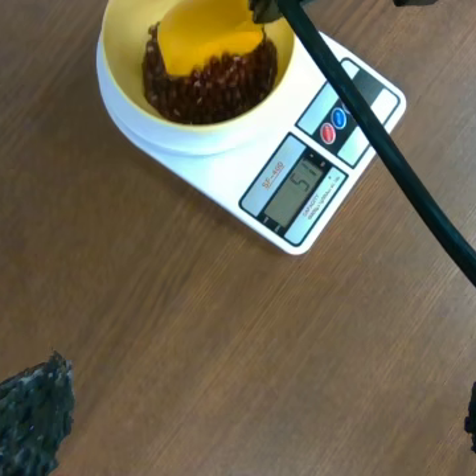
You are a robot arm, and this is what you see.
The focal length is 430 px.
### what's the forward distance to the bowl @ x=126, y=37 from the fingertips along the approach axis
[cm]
24.2 cm.

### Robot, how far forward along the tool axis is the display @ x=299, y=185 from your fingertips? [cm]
23.3 cm.

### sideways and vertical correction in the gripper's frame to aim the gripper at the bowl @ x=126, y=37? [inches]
4.0 in left / 2.7 in up.

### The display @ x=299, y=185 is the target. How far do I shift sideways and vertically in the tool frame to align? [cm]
1.6 cm right / 3.3 cm down.

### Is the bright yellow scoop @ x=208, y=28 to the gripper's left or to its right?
Left.

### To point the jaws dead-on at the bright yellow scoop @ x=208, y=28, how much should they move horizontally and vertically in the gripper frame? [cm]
4.1 cm left / 7.3 cm up.

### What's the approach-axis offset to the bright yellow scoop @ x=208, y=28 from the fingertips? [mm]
208 mm.

